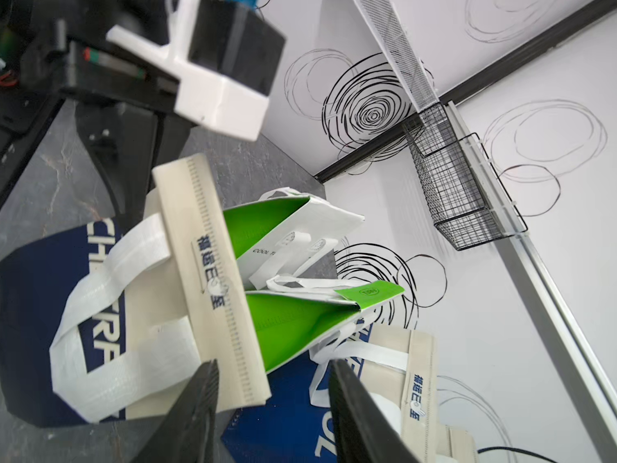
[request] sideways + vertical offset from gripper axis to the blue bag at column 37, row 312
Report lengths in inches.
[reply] Left by 6.4 in / down by 1.9 in
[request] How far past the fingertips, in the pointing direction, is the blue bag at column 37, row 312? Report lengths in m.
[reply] Around 0.076 m
